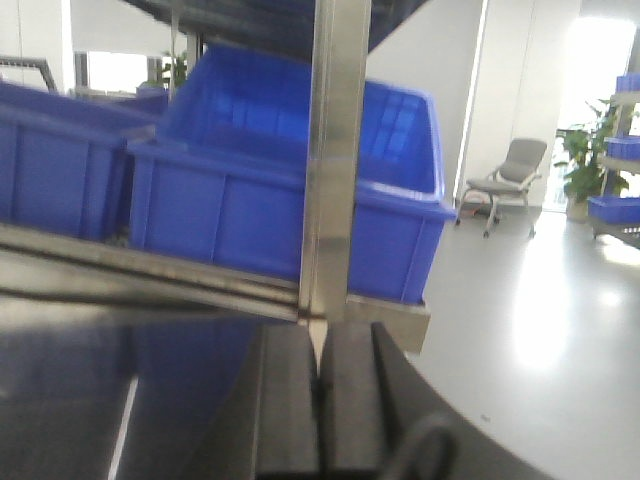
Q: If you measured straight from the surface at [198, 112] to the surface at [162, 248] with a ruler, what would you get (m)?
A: 0.257 m
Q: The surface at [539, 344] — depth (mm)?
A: 2121 mm
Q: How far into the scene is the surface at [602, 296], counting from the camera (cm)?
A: 267.0 cm
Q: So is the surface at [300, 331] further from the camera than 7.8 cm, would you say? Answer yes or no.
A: Yes
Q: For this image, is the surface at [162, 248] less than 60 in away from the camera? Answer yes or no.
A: Yes
